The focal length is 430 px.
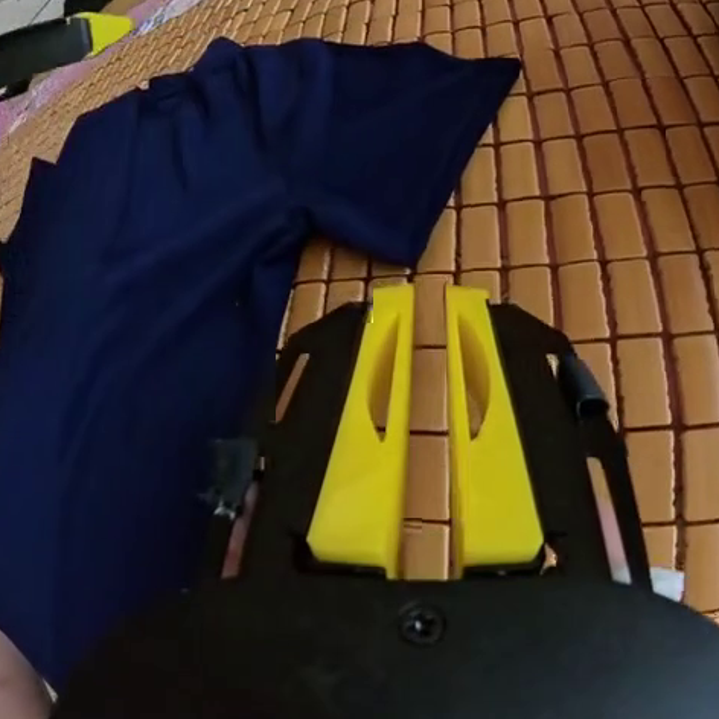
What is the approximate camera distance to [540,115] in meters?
0.194

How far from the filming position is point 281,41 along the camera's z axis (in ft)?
1.042

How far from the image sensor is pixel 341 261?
0.227 meters

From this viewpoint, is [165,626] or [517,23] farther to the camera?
[517,23]

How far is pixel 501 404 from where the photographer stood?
0.259 feet

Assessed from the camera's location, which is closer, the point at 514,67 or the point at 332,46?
the point at 514,67

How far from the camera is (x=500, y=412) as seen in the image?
7.8cm

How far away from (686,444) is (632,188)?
0.122m

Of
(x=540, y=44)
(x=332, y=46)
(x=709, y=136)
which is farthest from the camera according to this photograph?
(x=332, y=46)

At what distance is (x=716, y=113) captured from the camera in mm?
147

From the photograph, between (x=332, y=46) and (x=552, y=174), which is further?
(x=332, y=46)

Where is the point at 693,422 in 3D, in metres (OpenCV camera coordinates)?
(0.132, 0.031, 0.137)

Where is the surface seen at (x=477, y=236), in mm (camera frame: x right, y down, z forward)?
(57, -59, 196)

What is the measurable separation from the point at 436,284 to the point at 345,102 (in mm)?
149

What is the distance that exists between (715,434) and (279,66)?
35.1 centimetres

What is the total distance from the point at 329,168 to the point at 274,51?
0.456 ft

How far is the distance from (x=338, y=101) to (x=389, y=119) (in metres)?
0.048

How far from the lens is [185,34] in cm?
43.1

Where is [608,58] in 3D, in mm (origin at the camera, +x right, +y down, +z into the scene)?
(143, -175, 180)

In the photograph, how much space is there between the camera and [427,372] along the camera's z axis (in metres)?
0.195

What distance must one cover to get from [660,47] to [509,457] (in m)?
0.267

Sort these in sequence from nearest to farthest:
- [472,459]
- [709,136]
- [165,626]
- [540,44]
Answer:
1. [165,626]
2. [472,459]
3. [709,136]
4. [540,44]

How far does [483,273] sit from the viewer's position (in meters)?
0.191
